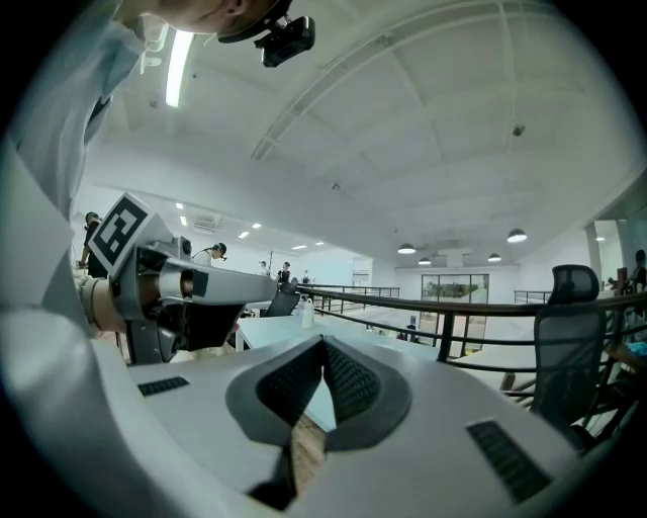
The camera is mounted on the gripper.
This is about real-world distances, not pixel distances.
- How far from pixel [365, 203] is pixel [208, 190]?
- 397 centimetres
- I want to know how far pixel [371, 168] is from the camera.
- 302 centimetres
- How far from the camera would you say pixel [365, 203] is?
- 437 centimetres
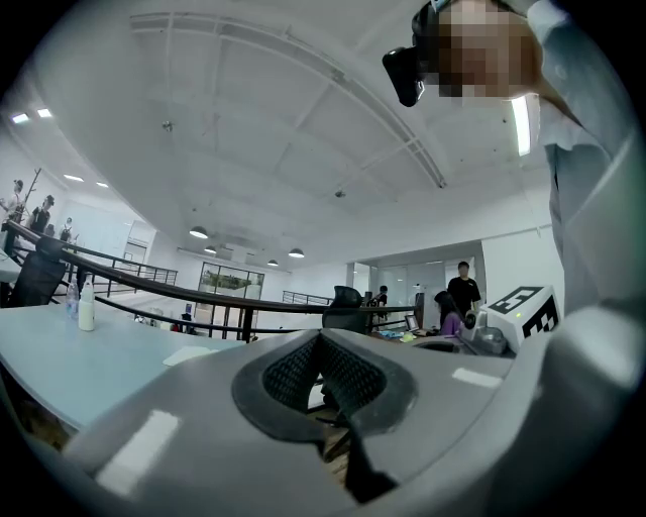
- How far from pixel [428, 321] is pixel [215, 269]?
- 767 centimetres
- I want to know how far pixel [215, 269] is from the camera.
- 538 centimetres
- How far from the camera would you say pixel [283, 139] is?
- 233 centimetres
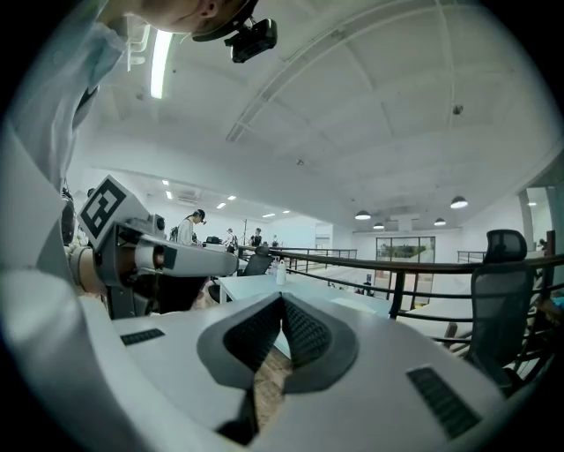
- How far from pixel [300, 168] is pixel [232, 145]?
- 212 centimetres
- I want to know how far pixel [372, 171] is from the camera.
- 357 centimetres
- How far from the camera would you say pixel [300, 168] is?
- 396 centimetres
